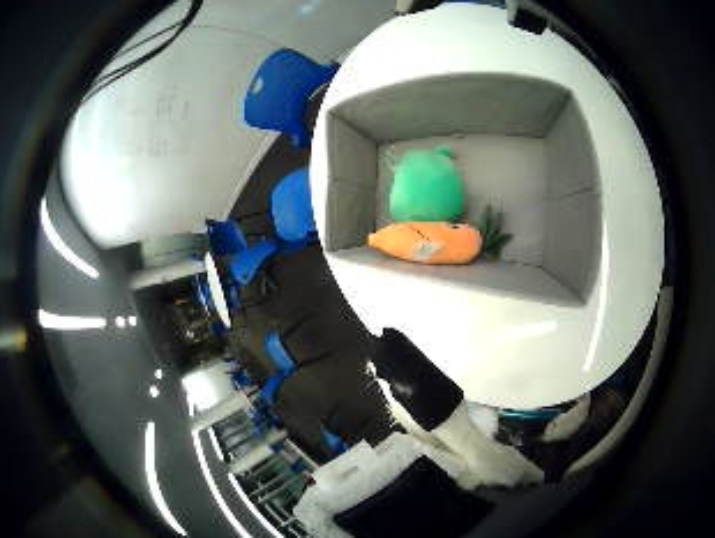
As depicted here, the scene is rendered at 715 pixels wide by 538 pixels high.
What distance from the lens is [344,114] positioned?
8.40 inches

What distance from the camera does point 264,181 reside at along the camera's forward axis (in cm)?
220.6

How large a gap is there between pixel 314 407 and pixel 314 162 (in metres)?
3.78

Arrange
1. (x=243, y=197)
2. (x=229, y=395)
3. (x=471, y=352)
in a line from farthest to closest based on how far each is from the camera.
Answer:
(x=229, y=395), (x=243, y=197), (x=471, y=352)

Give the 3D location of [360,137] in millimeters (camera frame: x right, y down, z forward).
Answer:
(7, -241, 268)

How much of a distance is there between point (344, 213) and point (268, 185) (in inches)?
98.80

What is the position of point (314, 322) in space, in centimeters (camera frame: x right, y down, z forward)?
(-52.8, 66.1, 207.3)

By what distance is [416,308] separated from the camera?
364mm

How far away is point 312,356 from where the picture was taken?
2279 millimetres

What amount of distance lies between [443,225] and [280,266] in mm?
2403

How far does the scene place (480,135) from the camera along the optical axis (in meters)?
0.20

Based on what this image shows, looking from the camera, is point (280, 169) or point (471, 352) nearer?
point (471, 352)

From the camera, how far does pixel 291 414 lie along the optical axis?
3705 mm

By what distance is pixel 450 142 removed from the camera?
23.9 centimetres

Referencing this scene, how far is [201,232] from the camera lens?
133.02 inches

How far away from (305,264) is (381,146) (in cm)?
178.7

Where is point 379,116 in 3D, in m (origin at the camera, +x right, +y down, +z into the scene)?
(0.035, -0.241, 0.215)

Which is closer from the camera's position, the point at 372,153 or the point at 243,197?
the point at 372,153

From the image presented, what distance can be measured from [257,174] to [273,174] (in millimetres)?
565

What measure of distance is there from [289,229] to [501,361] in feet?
3.92

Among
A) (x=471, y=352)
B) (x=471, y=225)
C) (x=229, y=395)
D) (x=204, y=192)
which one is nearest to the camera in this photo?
(x=471, y=225)

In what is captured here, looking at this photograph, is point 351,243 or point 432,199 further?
point 351,243

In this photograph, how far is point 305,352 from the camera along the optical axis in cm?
236.0
